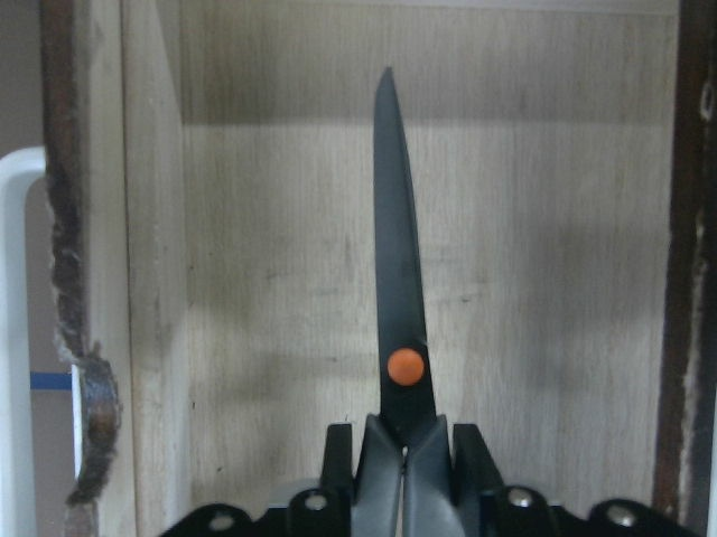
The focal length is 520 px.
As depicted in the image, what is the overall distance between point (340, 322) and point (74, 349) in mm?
101

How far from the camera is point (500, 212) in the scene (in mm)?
220

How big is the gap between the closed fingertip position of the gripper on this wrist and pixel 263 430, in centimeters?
7.6

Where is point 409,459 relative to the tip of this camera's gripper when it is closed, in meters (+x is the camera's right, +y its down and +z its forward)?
(0.001, -0.006, -0.020)

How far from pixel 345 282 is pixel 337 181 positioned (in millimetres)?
42

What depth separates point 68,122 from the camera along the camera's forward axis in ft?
0.458

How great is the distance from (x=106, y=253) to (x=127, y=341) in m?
0.031

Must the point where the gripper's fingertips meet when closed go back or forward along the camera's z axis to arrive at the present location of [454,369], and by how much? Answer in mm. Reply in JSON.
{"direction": "forward", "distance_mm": 61}

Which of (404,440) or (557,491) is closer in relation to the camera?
(404,440)

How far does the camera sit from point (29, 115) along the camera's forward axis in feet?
0.965

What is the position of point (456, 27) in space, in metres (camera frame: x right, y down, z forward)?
(0.039, -0.100, 0.215)

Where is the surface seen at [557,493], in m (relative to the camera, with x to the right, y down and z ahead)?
(0.086, 0.100, 0.228)

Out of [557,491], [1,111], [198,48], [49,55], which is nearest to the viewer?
[49,55]

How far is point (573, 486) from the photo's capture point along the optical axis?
0.229m

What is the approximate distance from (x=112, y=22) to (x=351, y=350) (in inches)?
5.65

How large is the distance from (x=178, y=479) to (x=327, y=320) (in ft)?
0.269

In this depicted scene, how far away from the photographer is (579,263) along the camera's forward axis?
0.737 feet

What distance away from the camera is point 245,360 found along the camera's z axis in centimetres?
21.3

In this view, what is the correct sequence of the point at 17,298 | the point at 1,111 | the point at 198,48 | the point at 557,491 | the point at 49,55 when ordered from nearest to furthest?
the point at 49,55, the point at 17,298, the point at 198,48, the point at 557,491, the point at 1,111

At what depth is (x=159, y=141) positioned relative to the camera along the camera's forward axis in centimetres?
17.6

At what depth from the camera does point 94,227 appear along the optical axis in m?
0.145

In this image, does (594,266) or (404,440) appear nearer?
(404,440)

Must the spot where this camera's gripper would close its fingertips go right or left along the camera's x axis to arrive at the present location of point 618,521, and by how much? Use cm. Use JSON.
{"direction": "right", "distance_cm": 3.9}

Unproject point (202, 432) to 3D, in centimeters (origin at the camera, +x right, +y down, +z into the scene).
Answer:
(-6.6, 6.8, 21.2)

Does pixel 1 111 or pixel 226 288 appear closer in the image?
pixel 226 288

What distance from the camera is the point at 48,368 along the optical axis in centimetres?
30.3

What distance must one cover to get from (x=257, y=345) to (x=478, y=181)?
0.115 m
